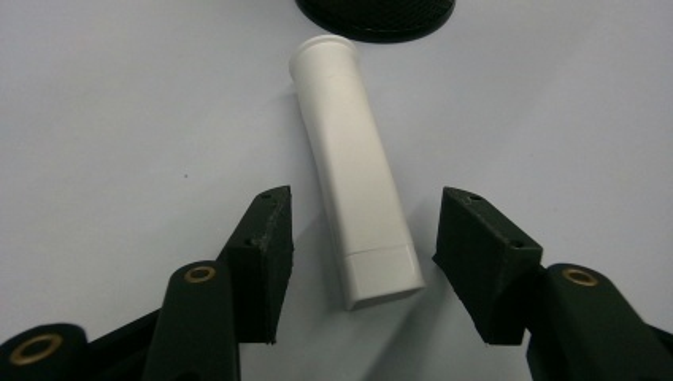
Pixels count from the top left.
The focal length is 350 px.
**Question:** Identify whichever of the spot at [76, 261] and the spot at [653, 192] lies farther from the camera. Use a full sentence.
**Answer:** Seen from the camera, of the spot at [76, 261] and the spot at [653, 192] the further one is the spot at [653, 192].

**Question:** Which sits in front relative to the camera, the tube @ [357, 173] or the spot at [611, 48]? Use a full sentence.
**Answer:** Weighing the tube @ [357, 173] against the spot at [611, 48] for camera distance, the nearer is the tube @ [357, 173].

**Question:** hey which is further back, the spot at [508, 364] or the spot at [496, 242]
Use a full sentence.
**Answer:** Ranking the spot at [508, 364] and the spot at [496, 242] by depth, the farther comes out as the spot at [508, 364].

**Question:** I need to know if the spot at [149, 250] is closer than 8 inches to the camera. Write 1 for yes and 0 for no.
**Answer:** 1

